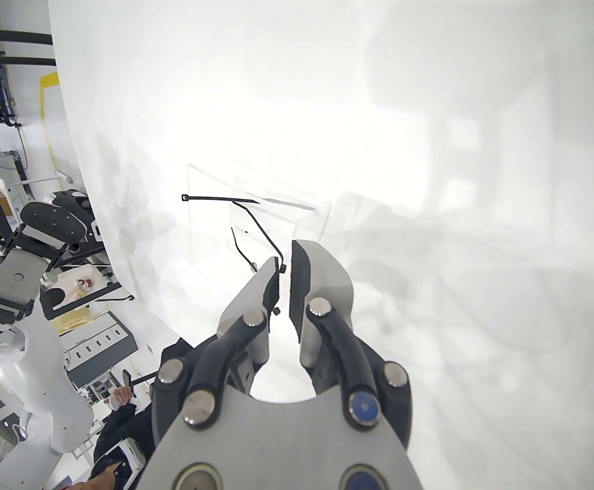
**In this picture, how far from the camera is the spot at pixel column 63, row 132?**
186.7 cm

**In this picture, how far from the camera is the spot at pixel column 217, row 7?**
14.3 cm

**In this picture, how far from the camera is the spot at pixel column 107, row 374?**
277.6 cm

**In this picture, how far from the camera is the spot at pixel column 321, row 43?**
11.9 cm

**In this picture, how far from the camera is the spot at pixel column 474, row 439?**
15.2 cm

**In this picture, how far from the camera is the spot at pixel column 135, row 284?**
44.3 cm

